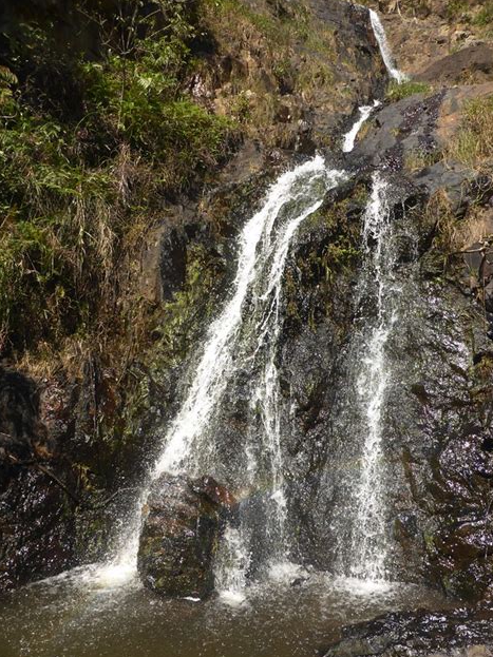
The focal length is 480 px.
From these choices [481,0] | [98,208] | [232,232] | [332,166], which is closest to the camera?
[98,208]

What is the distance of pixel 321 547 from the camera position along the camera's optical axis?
5.27 meters

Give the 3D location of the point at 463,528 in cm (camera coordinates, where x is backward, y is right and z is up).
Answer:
(-482, 219, -202)

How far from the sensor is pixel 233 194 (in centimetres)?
810

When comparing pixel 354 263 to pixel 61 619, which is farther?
pixel 354 263

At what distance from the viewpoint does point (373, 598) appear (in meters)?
4.61

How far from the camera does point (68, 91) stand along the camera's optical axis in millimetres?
7251

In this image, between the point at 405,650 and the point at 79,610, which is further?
the point at 79,610

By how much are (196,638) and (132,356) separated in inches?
134

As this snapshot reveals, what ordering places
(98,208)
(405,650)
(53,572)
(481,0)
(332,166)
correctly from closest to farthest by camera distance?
1. (405,650)
2. (53,572)
3. (98,208)
4. (332,166)
5. (481,0)

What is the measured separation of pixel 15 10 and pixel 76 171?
2668mm

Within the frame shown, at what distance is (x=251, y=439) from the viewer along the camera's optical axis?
5.91 metres

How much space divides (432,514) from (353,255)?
11.7ft

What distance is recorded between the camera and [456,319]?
239 inches

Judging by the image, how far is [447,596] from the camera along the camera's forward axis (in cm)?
458

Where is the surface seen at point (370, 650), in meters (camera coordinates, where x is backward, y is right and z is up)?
(-3.67, 0.95, -2.47)

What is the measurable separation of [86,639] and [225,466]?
7.32ft

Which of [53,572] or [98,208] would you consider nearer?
[53,572]

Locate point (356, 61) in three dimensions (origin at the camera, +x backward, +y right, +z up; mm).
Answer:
(-14038, 3213, 7819)

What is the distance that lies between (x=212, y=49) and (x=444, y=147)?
19.0ft

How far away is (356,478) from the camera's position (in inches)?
218

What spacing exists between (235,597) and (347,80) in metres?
12.7

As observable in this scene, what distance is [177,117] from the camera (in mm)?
8042
